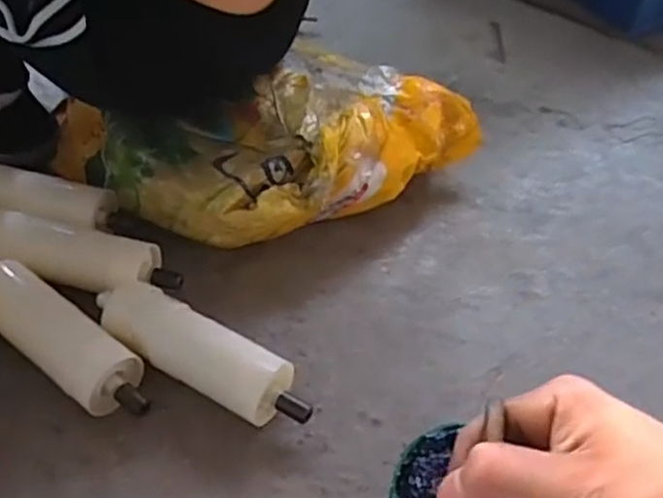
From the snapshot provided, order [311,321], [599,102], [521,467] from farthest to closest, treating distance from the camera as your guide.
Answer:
[599,102] > [311,321] > [521,467]

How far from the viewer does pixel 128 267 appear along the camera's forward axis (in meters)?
0.701

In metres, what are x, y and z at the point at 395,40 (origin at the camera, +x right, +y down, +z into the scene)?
(0.098, -0.319, 1.093)

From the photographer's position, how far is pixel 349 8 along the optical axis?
1.155 meters

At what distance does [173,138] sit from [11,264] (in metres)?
0.214

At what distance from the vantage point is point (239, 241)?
0.751 m

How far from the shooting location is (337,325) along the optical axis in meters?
0.705

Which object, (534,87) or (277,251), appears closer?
(277,251)

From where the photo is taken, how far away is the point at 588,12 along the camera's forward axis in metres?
1.248

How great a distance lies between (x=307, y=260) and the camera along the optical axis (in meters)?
0.761

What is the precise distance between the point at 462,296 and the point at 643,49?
28.57 inches

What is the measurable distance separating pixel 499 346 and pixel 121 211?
1.401 ft

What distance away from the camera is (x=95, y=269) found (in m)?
0.696

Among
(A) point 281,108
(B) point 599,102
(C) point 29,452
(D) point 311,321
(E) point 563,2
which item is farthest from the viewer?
(E) point 563,2

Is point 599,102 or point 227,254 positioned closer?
point 227,254

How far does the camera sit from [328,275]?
2.450 feet

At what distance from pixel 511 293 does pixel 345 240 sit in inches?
7.38

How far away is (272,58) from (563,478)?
667 mm

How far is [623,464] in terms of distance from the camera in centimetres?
25.0

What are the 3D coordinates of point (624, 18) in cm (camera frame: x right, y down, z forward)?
(48.9, -38.5, 119.1)

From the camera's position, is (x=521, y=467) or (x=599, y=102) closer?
(x=521, y=467)

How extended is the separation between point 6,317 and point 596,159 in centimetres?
72.3

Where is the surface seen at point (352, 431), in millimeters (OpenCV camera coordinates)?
(19, 162, 636)
